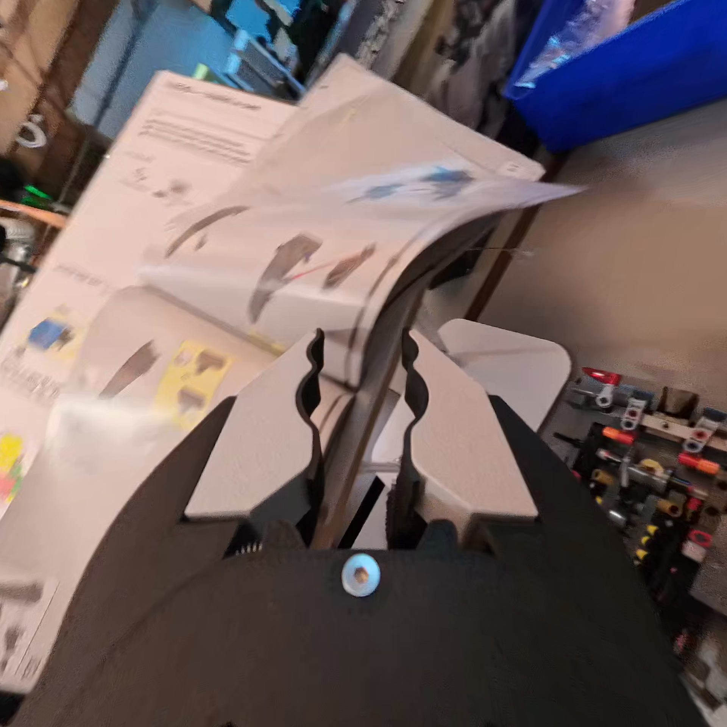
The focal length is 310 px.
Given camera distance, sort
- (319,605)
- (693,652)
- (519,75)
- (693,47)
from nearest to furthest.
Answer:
(319,605), (693,652), (693,47), (519,75)

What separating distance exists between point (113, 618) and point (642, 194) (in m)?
0.435

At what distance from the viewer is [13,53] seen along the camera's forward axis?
380.6 cm

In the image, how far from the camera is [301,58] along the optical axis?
306.7 centimetres

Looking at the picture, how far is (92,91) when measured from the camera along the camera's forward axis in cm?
478.6

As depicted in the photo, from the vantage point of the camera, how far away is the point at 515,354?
0.317 meters

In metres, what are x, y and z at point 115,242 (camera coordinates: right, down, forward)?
(-0.206, -0.100, 0.254)

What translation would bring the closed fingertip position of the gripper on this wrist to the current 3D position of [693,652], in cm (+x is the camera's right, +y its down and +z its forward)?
(18.7, 18.0, 2.1)

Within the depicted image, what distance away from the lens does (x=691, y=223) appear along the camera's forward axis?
0.822 feet

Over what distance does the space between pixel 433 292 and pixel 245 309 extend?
321 millimetres

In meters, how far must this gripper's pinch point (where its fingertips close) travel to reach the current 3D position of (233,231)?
0.124

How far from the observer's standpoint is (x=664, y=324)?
240 millimetres

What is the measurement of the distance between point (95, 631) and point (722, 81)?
1.597ft

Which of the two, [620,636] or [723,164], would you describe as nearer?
[620,636]

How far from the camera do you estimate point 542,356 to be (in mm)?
297

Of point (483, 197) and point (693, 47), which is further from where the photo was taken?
point (693, 47)

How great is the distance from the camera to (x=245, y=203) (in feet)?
0.719

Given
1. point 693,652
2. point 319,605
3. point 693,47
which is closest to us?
point 319,605

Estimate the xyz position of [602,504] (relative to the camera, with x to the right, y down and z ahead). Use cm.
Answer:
(15.9, 9.4, 20.4)

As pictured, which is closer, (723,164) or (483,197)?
(483,197)

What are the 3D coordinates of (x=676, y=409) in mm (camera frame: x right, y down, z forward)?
(199, 30, 194)

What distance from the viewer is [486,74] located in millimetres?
337

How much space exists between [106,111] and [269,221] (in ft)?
24.437

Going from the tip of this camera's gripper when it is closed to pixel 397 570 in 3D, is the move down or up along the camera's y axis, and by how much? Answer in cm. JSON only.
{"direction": "down", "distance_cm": 4.9}

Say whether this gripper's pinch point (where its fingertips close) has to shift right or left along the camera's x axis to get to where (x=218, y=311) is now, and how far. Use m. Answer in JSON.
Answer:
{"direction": "left", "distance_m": 0.096}

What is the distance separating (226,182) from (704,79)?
413 millimetres

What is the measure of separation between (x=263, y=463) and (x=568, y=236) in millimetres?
386
